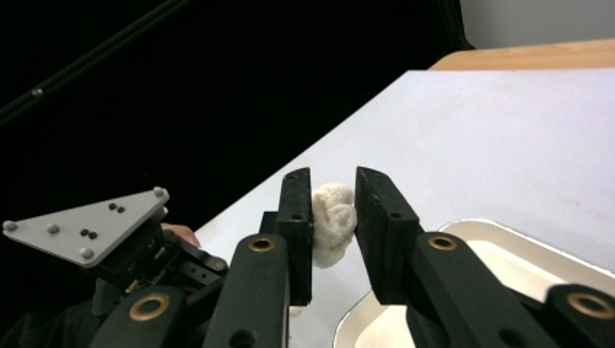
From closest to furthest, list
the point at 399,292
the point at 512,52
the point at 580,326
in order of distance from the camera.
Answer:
the point at 580,326 → the point at 399,292 → the point at 512,52

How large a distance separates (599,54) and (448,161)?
0.734ft

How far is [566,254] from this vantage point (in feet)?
0.604

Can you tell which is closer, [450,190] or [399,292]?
[399,292]

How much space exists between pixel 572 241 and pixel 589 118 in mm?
140

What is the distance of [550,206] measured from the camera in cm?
23.3

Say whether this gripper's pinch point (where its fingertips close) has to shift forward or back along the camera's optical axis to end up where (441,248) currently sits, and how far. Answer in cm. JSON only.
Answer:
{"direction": "back", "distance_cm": 4.2}

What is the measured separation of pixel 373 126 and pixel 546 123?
0.228 meters

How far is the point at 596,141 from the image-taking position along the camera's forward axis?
10.07 inches

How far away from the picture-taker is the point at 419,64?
133.8 cm

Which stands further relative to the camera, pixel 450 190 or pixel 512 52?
pixel 512 52

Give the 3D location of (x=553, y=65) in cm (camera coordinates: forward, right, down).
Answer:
(38.9, 30.7, -13.4)

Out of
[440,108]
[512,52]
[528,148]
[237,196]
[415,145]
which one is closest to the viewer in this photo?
[528,148]

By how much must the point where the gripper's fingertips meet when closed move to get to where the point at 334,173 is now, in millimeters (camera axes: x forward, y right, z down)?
(329, 29, -7)

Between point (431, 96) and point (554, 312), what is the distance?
45.4 centimetres

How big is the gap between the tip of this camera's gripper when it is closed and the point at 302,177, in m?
0.012

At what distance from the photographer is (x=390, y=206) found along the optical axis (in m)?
0.083

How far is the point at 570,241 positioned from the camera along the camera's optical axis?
0.206 meters

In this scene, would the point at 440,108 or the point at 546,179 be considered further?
the point at 440,108

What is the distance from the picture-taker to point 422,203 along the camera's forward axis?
0.305 m

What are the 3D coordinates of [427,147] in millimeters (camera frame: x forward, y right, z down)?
(373, 143, -31)

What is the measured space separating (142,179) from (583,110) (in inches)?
45.40

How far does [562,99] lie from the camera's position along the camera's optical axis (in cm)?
31.4

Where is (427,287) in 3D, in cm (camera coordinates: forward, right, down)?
(6.6, 2.5, 2.4)

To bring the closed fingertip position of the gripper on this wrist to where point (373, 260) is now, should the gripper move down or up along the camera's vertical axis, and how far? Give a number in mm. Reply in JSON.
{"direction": "down", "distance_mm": 18}

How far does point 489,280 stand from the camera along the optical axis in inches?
2.38
